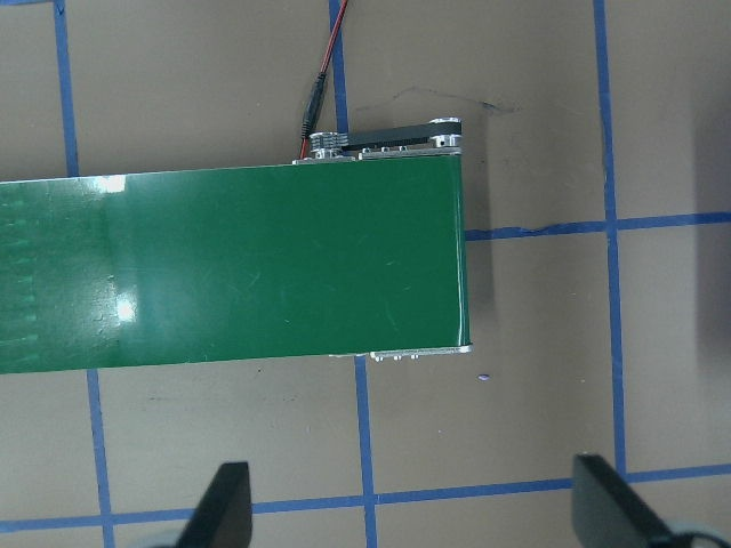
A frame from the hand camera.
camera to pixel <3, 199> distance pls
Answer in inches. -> 15.8 in.
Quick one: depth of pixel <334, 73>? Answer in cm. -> 46.4 cm.
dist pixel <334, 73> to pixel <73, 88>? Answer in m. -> 0.228 m.
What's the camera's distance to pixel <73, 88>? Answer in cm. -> 46.1 cm.
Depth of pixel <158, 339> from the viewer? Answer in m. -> 0.407 m.
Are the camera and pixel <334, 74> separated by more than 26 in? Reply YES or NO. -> NO.
